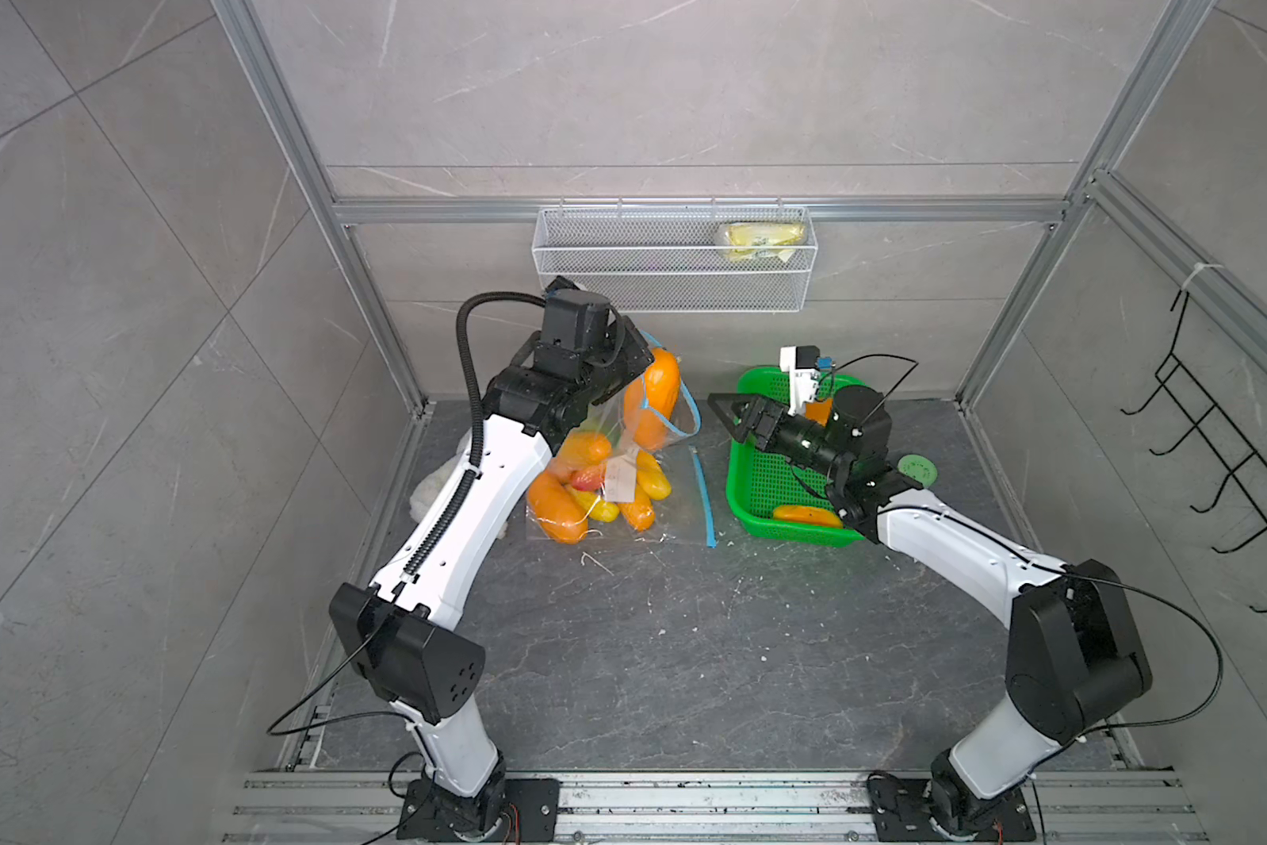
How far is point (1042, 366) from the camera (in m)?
1.058
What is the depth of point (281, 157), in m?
0.848
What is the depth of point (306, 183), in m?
0.883
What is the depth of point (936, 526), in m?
0.580
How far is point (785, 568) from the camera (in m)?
0.984
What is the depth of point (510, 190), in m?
0.929
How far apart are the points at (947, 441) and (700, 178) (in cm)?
71.0
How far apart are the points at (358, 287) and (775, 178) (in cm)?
74.2
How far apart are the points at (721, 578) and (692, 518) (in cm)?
11.0
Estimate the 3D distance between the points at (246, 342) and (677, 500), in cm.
69.4
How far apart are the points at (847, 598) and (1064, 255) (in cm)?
69.0
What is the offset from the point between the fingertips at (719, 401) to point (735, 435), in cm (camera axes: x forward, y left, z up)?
-7.7, -1.2, -4.9
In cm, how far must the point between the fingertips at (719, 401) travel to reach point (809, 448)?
14.9
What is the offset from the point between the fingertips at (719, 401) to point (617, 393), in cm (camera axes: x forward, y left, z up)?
-10.2, 13.4, 0.3
